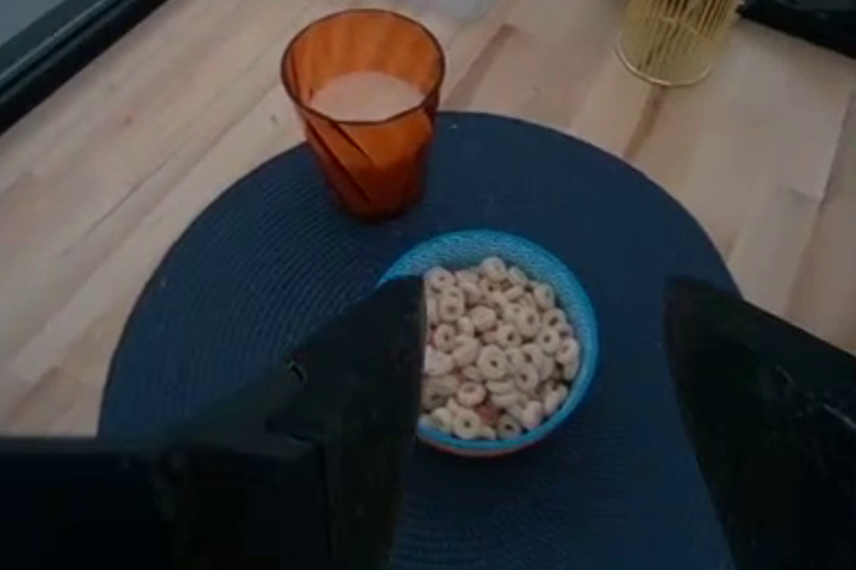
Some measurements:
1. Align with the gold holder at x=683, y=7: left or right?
Right
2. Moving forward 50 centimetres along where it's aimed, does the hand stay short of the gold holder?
No
